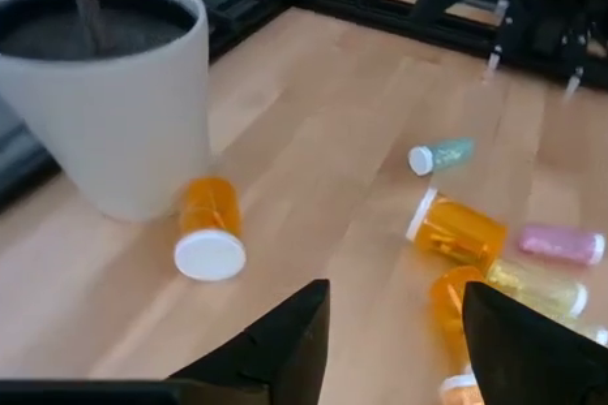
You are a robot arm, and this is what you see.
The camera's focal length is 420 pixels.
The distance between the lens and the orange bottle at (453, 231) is 0.321 m.
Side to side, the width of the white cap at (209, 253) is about 0.044 m.
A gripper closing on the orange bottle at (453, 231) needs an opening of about 0.040 m.
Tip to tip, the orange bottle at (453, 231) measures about 0.069 m.
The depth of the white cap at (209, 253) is 0.283 m.
